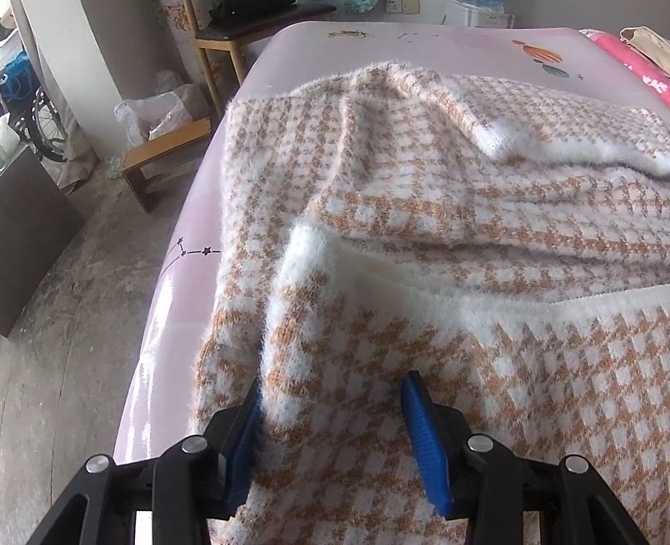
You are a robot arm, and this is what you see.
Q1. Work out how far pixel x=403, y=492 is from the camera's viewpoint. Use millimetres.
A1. about 93 millimetres

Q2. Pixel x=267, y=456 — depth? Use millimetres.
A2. about 88 millimetres

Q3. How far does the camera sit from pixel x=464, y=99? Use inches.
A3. about 6.8 inches

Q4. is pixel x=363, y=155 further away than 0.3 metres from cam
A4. no

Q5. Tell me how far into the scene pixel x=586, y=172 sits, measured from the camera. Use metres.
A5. about 0.143 metres

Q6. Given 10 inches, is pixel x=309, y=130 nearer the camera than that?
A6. yes

